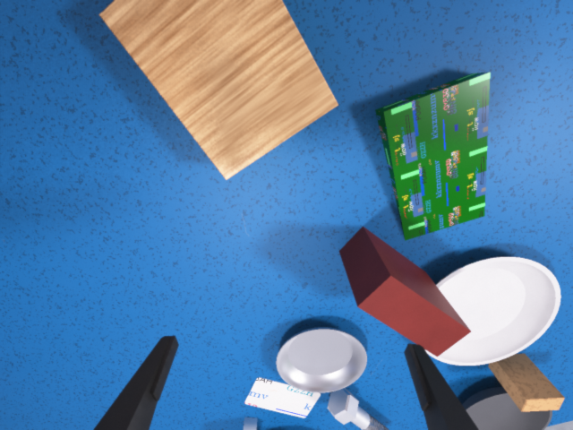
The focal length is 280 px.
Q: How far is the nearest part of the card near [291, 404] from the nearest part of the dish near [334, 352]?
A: around 24 millimetres
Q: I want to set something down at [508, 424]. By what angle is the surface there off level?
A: around 35°
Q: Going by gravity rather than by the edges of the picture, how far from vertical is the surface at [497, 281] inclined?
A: around 90°
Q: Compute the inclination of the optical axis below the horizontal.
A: around 66°
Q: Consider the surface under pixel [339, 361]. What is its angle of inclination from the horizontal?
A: around 0°
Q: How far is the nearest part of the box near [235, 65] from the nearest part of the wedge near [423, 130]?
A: around 37 millimetres
